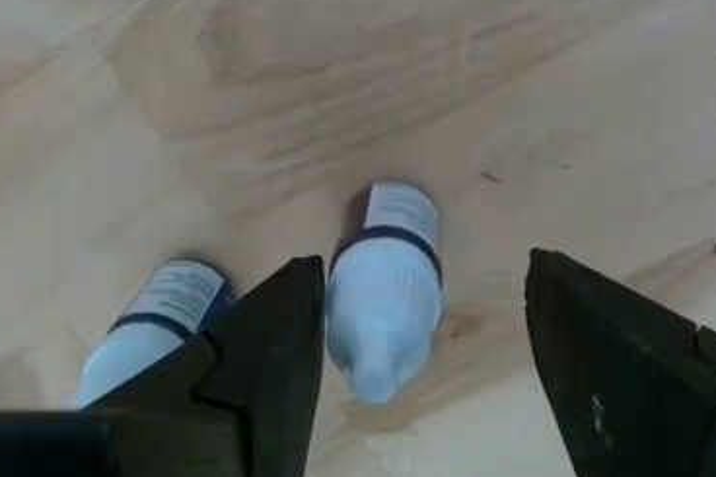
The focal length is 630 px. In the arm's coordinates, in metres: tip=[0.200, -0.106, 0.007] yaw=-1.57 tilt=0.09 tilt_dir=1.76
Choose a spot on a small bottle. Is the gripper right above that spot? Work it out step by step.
Small bottle: pixel (384, 291)
Spot straight below the gripper: (419, 267)
Offset right in the image ≈ -0.006 m
Offset up in the image ≈ 0.006 m (as if seen from straight overhead; perspective puts the point's pixel below the landing spot)
Image right, in the arm's axes = (cos(yaw), sin(yaw)) = (cos(-1.57), sin(-1.57)) = (0.001, -1.000)
Image up, in the arm's axes = (-sin(yaw), cos(yaw)) = (1.000, 0.001)
Move = offset right × image right + offset up × image up = -0.006 × (0.001, -1.000) + 0.006 × (1.000, 0.001) = (0.006, 0.006) m
Target = tip + move = (0.200, -0.106) + (0.006, 0.006) = (0.206, -0.100) m
Length of the move = √(0.006² + 0.006²) = 0.008 m
Lined up (within 0.02 m)? 0.008 < 0.02, so yes
